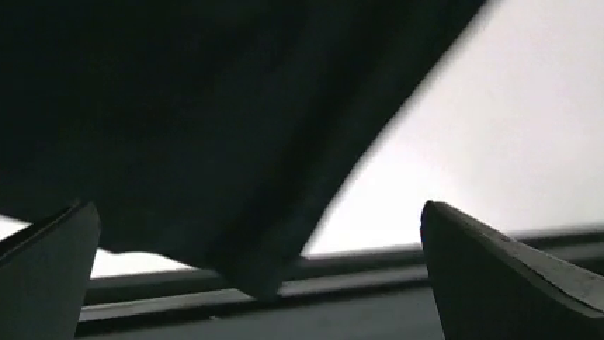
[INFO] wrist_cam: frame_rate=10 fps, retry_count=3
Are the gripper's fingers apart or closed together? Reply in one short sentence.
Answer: The gripper's fingers are apart.
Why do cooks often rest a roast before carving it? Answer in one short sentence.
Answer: Resting helps the meat keep more of its juices when it is cut.
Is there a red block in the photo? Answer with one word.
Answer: No
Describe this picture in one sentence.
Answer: A dark piece of what looks like cloth hangs down in front of a bright white area, with grey horizontal bands below it and a dark gripper finger at each side.
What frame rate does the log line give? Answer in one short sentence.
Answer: The frame rate is 10 fps.
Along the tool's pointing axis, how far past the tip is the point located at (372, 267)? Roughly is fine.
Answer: 3 in.
